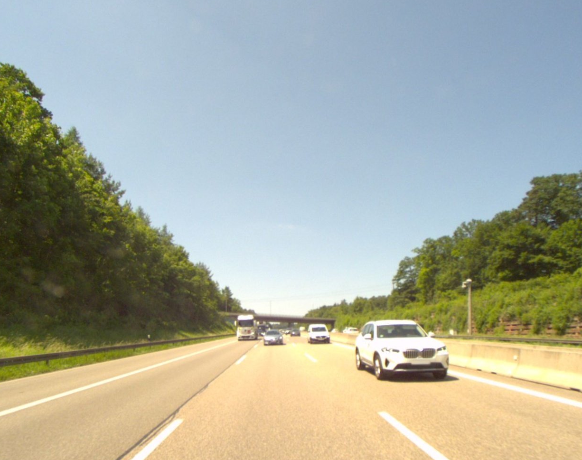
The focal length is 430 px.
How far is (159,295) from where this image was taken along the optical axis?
65.3 metres

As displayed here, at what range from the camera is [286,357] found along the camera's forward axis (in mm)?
22323

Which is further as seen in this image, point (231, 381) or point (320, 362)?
point (320, 362)

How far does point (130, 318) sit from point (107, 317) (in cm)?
940

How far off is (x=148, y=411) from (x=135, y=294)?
4385cm

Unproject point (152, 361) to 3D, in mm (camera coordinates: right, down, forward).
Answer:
(-7576, 7074, 22085)

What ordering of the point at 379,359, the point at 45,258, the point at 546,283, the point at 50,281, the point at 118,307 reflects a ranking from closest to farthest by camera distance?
the point at 379,359
the point at 50,281
the point at 45,258
the point at 118,307
the point at 546,283

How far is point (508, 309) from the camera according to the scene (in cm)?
5489

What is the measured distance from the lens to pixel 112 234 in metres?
40.9

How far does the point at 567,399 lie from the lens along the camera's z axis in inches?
340

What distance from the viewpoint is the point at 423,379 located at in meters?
12.5

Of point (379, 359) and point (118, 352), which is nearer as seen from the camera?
point (379, 359)

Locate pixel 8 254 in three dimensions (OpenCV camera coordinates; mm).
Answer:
(-21175, 1904, 31693)

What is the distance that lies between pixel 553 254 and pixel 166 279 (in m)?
67.8

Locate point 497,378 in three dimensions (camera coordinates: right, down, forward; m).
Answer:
(5.85, 4.21, 11.93)

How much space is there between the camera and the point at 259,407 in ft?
27.7

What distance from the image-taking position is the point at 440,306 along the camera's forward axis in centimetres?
7844

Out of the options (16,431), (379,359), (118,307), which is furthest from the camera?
(118,307)

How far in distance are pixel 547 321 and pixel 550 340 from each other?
331 inches

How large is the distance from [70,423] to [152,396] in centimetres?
302

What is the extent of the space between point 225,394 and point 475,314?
6105 cm

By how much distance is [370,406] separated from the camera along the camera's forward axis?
8.41 metres

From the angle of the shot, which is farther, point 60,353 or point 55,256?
point 55,256
